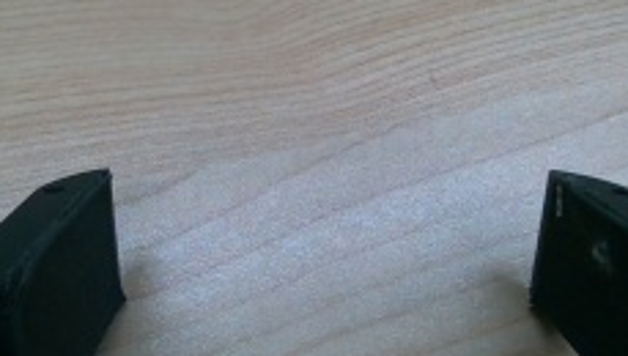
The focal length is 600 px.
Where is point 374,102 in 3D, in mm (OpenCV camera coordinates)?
(12, -16, 126)

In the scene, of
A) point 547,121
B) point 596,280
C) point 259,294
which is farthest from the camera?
point 547,121

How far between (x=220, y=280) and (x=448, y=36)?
0.075 m

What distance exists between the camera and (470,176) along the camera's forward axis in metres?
0.119

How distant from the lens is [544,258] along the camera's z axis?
0.091m

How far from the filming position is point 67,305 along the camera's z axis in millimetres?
72

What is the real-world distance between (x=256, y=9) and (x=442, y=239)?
0.067m

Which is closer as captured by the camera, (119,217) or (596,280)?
(596,280)

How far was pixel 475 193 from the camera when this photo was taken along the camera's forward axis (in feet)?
0.384

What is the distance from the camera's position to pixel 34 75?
12.4cm

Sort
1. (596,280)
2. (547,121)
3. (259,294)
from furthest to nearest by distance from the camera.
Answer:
(547,121), (259,294), (596,280)

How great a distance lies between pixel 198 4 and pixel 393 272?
7.6 cm

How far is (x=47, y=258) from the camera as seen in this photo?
6.7 centimetres

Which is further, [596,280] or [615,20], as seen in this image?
[615,20]

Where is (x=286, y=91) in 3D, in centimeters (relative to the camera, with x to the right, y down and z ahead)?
(-0.6, -1.8, 12.6)

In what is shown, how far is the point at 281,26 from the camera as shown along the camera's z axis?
134mm

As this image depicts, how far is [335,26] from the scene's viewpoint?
13.6cm

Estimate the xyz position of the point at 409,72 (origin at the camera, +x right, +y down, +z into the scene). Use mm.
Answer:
(20, -23, 130)

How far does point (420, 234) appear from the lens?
11.2 cm

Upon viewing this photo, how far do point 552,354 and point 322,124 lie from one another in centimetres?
5.9

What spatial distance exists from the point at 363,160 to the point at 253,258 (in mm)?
30

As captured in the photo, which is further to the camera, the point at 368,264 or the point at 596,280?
the point at 368,264
